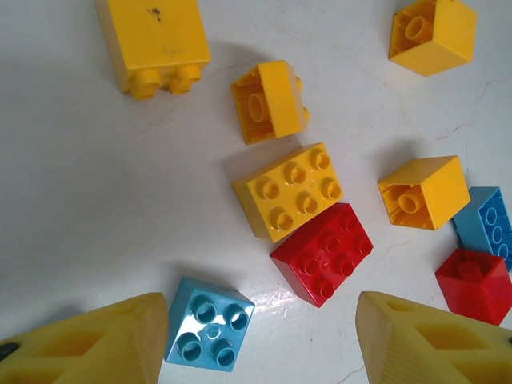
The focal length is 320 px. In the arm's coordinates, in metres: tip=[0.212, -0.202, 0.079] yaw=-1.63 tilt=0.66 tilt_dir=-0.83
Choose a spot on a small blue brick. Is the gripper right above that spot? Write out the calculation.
Small blue brick: at (210, 324)
Going straight down, the gripper lands at: (196, 266)
Error right in the picture: about 0.000 m
Error up in the picture: about -0.021 m
Picture right, in the arm's axes = (cos(yaw), sin(yaw)) = (cos(-1.63), sin(-1.63)) = (-0.059, -0.998)
Picture up, in the arm's axes = (-sin(yaw), cos(yaw)) = (0.998, -0.059)
Move = error right * picture right + error up * picture up = 0.000 * (-0.059, -0.998) + (-0.021) * (0.998, -0.059) = (-0.021, 0.001) m
New position = tip + move = (0.212, -0.202) + (-0.021, 0.001) = (0.191, -0.201) m
Length of the move = sqrt((-0.021)^2 + 0.001^2) = 0.021 m
Lined up (within 0.02 m)? 0.021 >= 0.02, so no
